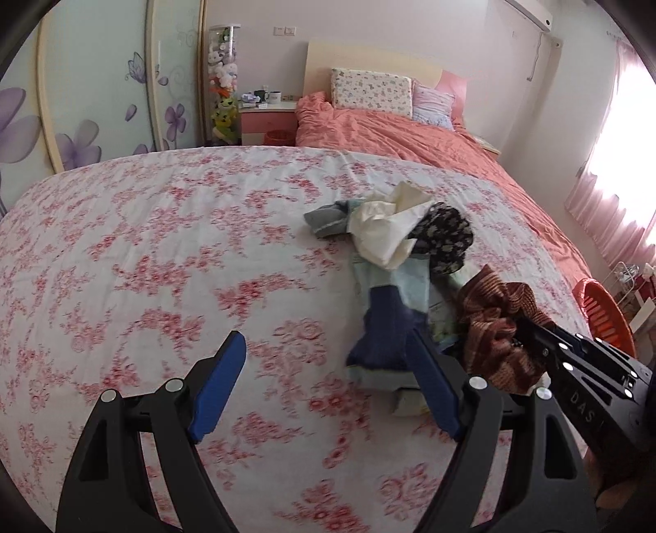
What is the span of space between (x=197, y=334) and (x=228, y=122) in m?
2.098

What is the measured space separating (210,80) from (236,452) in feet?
7.283

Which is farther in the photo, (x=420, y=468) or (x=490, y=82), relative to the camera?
(x=490, y=82)

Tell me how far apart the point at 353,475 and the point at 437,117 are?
7.622 feet

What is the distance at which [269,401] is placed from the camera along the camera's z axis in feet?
0.442

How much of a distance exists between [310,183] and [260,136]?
1.696m

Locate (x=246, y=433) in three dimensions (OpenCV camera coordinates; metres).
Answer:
(-0.046, 0.096, 0.119)

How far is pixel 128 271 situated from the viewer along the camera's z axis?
0.179 m

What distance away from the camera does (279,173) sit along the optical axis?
313mm

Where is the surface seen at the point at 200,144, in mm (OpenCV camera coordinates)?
(-1117, -1091, 1847)

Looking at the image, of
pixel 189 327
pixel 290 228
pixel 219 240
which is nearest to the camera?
pixel 189 327

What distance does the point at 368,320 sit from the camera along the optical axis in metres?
0.140

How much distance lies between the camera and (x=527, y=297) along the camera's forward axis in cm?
13.8

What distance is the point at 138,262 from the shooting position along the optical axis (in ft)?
0.614

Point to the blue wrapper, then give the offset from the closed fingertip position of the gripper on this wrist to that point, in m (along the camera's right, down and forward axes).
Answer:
[385,332], offset (0.032, 0.000, 0.001)

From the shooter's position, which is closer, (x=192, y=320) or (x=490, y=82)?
(x=192, y=320)

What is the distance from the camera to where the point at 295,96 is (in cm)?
176.3

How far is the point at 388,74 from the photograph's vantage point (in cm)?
155.5
